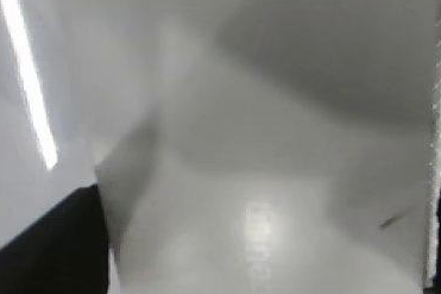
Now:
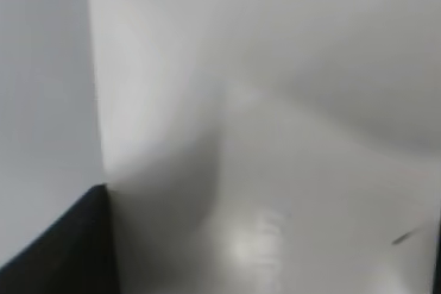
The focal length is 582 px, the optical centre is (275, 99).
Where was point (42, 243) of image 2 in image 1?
on the gripper
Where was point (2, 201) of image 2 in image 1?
out of view
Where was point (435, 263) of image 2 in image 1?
on the gripper
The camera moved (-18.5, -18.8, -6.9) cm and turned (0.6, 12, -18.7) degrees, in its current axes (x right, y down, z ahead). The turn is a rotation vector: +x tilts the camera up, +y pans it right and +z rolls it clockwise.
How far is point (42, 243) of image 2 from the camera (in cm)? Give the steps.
In image 1: it moves with the camera, so can't triangulate
Estimated depth ~ 9.3 cm
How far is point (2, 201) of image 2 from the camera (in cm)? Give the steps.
In image 1: out of view, so can't triangulate
Estimated depth ~ 15.4 cm
